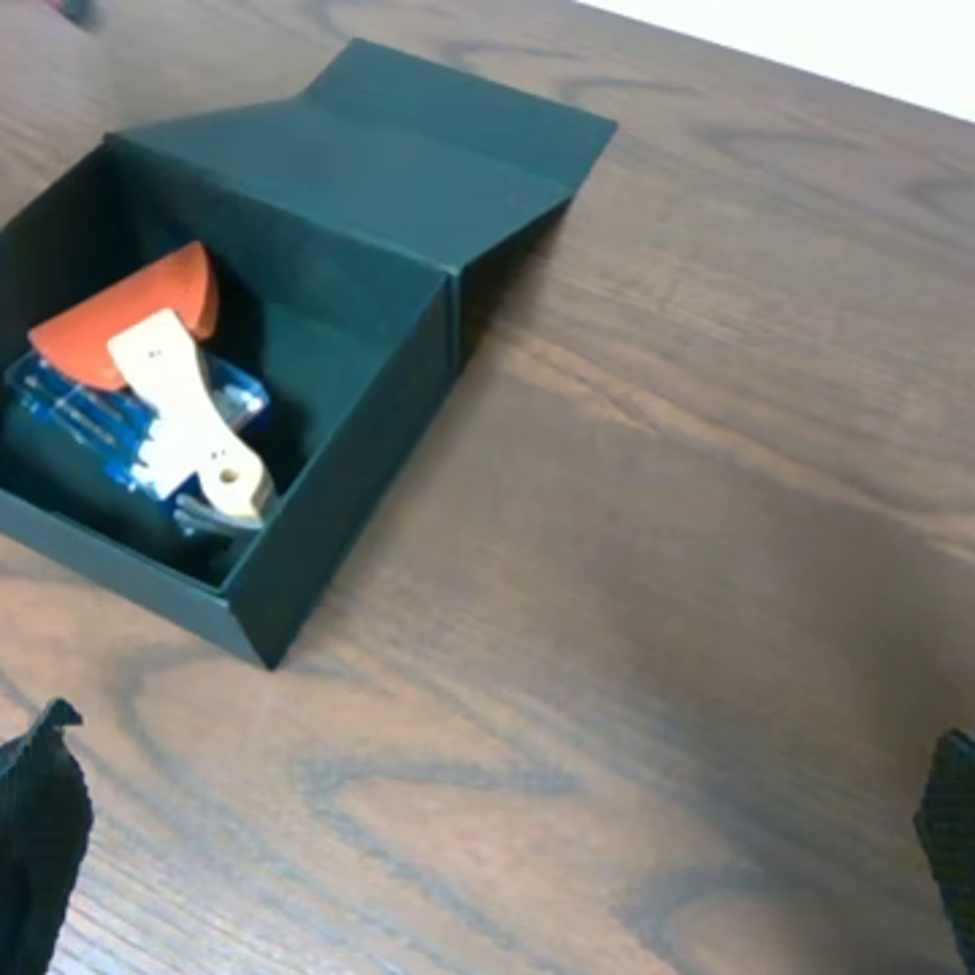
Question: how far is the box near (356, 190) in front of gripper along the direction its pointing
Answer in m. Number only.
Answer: 0.406

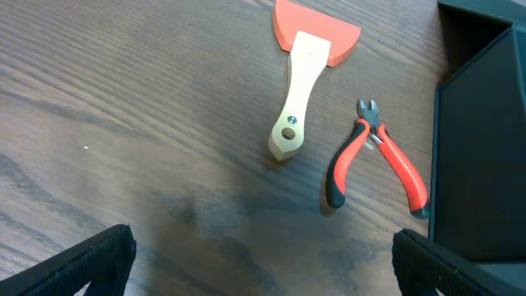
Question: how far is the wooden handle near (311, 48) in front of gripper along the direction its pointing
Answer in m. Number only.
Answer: 0.187

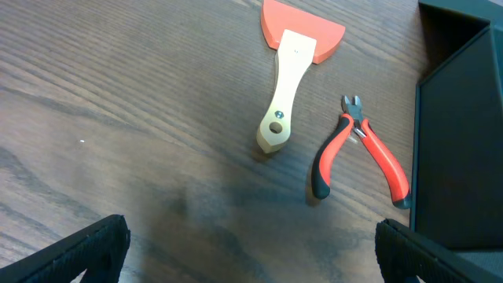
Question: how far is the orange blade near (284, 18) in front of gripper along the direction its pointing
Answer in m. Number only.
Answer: 0.224

